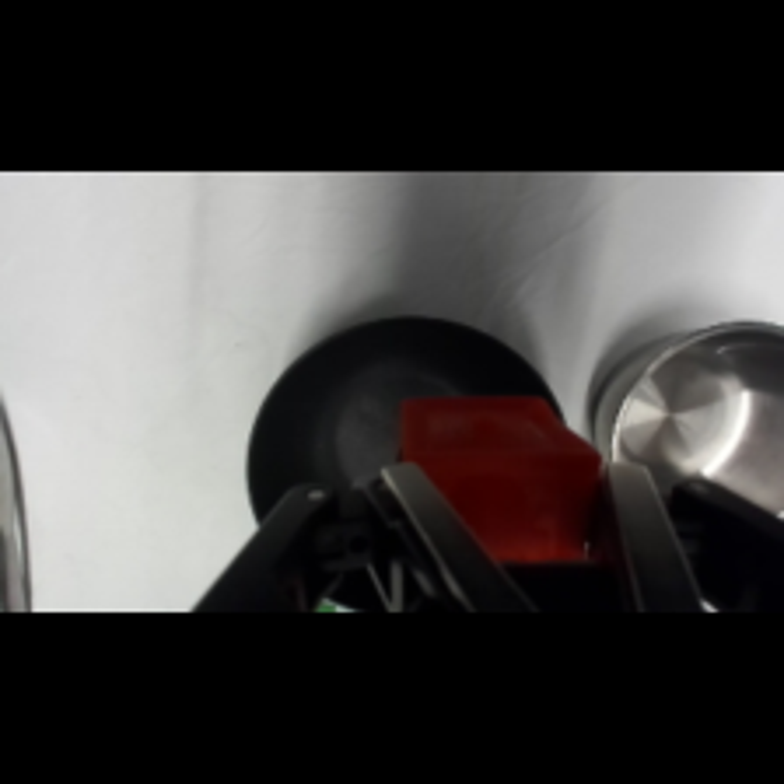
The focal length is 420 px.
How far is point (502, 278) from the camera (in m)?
0.269
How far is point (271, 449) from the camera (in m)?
0.239
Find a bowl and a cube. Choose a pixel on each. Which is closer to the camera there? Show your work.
Bowl: at (334, 411), depth ≈ 28.0 cm
Cube: at (498, 477), depth ≈ 11.9 cm
Compare the depths: 11.9 < 28.0
Closer to the camera: cube
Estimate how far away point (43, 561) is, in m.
0.301
